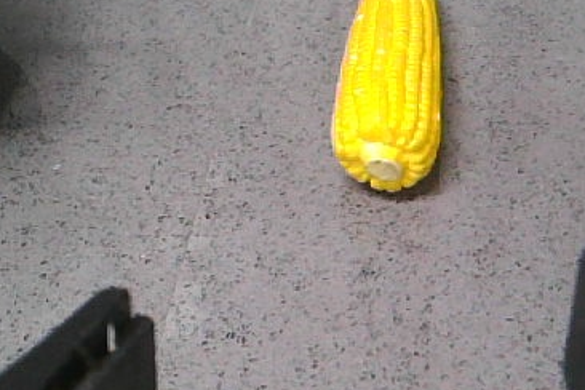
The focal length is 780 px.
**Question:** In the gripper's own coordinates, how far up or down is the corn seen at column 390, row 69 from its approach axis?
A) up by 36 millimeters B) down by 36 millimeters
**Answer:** B) down by 36 millimeters

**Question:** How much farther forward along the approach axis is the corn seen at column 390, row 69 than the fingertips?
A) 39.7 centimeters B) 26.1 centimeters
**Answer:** B) 26.1 centimeters

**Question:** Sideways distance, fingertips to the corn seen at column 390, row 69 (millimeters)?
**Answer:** right by 19 millimeters

